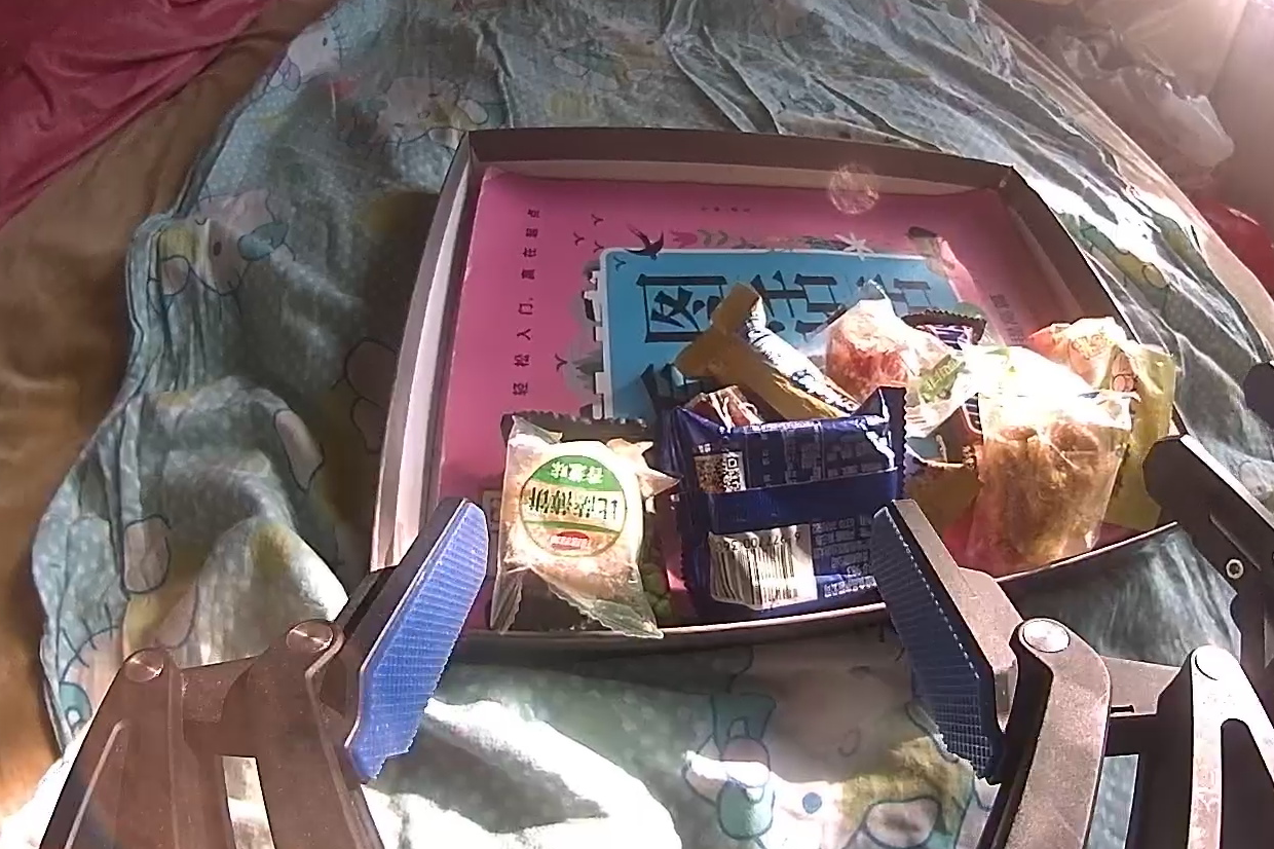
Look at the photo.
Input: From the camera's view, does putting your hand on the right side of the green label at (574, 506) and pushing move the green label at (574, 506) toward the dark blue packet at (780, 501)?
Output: no
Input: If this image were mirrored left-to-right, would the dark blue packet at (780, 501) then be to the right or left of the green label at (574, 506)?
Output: left
